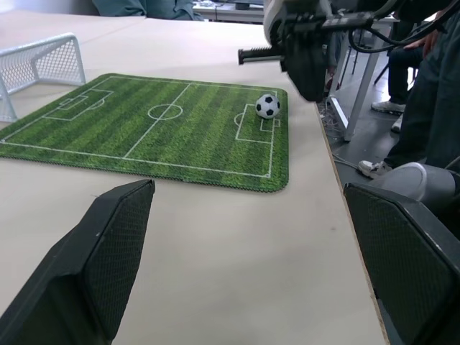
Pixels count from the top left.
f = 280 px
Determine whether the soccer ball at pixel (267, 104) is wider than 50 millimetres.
No.
